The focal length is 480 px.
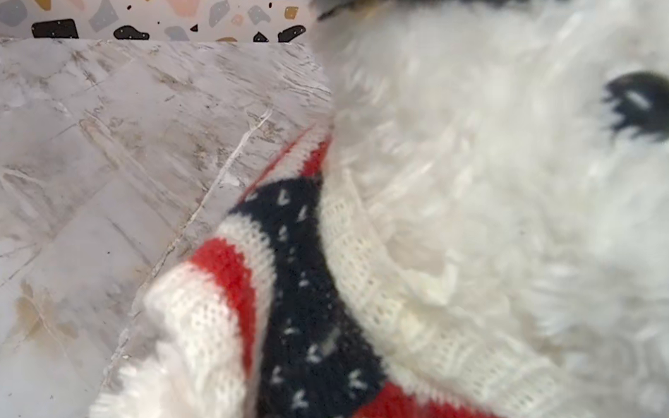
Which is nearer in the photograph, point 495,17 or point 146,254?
point 495,17

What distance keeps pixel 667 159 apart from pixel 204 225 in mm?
336

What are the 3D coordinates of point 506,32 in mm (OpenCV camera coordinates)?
(32, -33, 102)

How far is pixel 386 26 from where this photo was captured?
101 millimetres

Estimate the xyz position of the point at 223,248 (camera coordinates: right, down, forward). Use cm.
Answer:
(-2.3, 0.8, 9.6)

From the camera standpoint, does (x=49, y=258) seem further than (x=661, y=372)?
Yes

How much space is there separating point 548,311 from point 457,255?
0.018 metres

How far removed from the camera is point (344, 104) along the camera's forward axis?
0.365 feet

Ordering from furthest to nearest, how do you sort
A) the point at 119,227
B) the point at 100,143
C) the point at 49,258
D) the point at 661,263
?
the point at 100,143
the point at 119,227
the point at 49,258
the point at 661,263

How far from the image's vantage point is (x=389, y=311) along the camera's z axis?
0.350 ft

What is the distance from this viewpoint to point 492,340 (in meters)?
0.106

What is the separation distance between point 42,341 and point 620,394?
0.293 m

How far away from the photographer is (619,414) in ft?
0.362

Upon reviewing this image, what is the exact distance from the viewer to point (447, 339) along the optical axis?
10.7cm

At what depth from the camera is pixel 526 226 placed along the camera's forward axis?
0.337ft

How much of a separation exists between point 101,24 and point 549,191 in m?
0.639

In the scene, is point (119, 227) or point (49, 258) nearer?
point (49, 258)

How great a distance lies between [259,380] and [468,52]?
0.074 meters

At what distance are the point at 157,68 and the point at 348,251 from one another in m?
0.494

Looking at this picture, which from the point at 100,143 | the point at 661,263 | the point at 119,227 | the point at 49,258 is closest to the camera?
the point at 661,263

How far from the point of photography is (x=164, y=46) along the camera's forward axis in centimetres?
56.3

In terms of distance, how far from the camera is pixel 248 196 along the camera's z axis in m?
0.111

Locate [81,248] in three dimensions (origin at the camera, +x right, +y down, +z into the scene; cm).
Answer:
(-19.0, 2.8, 32.8)
